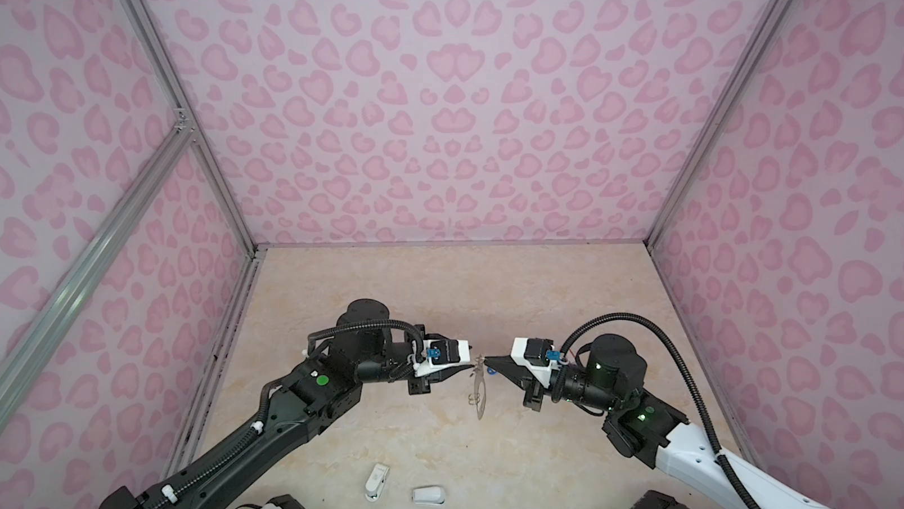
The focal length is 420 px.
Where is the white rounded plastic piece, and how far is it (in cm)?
(424, 495), 78.5 cm
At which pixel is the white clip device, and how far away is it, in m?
(374, 485), 0.783 m
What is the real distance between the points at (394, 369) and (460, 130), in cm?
63.1
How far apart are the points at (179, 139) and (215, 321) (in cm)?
45.8
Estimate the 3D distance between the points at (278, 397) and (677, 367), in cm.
51.4
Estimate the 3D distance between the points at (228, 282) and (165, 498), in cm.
83.7
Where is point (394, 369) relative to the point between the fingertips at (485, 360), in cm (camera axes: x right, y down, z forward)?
-14.2, -0.5, -9.2
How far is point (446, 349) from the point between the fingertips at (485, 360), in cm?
17.1
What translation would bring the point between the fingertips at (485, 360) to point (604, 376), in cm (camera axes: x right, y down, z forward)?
14.6, -0.1, -12.2
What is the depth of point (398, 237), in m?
1.25
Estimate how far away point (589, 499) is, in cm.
81.2
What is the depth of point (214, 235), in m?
1.09
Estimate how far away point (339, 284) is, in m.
1.15
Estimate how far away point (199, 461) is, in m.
0.45
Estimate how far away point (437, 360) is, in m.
0.55
